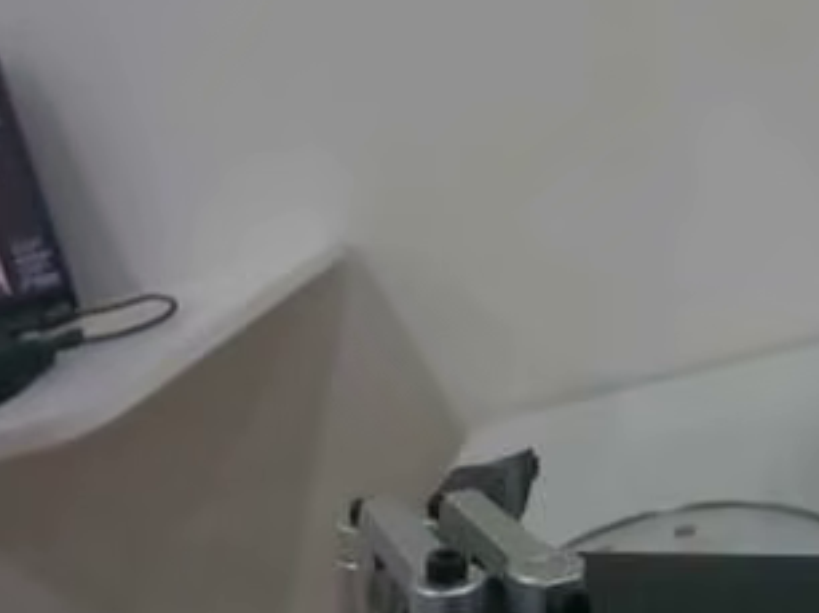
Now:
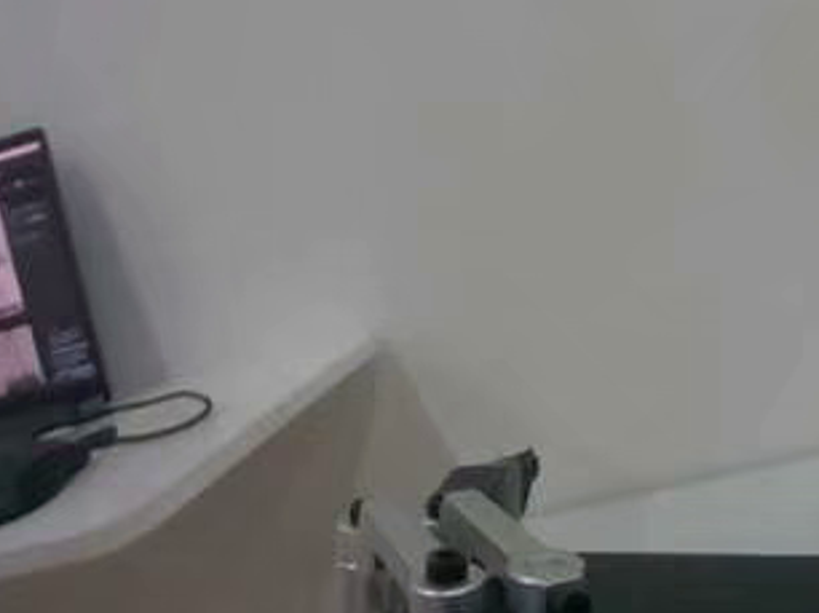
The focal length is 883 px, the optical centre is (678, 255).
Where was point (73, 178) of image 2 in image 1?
[24, 84]
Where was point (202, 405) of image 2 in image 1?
[167, 305]
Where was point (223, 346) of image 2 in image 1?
[189, 254]
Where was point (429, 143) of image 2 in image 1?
[388, 42]
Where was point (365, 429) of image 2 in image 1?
[336, 334]
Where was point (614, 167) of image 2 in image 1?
[577, 64]
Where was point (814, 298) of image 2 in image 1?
[780, 194]
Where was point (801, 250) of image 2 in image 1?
[766, 145]
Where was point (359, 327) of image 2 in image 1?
[326, 232]
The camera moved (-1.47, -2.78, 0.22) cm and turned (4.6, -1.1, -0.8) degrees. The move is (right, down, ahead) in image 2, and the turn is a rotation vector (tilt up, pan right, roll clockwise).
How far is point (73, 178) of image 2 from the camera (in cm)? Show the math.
Same point in image 1: (24, 84)
Lens distortion: too large to triangulate
Depth by eye ≈ 82.3 cm
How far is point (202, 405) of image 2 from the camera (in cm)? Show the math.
Same point in image 1: (167, 305)
Lens distortion: small
With the camera's turn undone = (167, 305) rotated by (-4.6, 1.1, 0.8) degrees = (185, 369)
Disparity in y = 369 − 405 = -36 px
Pixels from centre = 369 − 255 = 114 px
Depth = (focal length × move down − pixels from centre × move ahead) ÷ disparity = (883 × (-2.78) − 114 × 0.22) ÷ (-36) = (-2454.74 − 25.08) ÷ (-36) = -2479.82 ÷ (-36) = 68.9 cm
